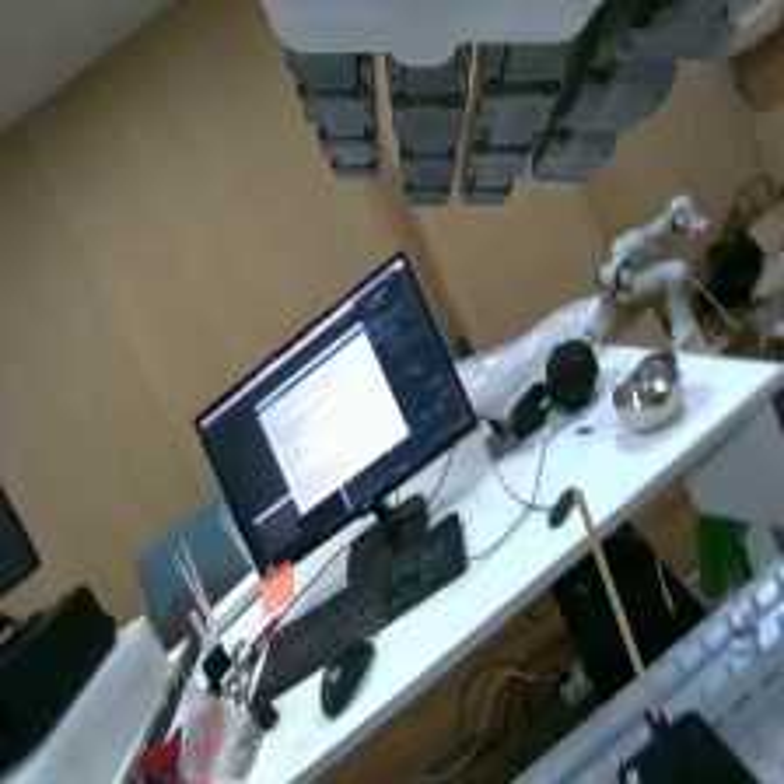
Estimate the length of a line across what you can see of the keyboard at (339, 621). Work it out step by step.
True span ≈ 43.3 cm
Endpoints: (259, 675), (460, 541)
Span in pixels = √((460 - 259)² + (675 - 541)²) = 242 px
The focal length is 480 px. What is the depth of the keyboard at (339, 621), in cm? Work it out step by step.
Distance from the camera = focal length × true span / span in pixels = 480 × 43.3 / 242 = 85.9 cm
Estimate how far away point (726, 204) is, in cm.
279.8
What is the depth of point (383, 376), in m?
1.029
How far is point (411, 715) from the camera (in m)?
1.763
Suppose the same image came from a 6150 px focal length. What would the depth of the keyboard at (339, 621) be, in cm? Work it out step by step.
Distance from the camera = focal length × true span / span in pixels = 6150 × 43.3 / 242 = 1100.4 cm
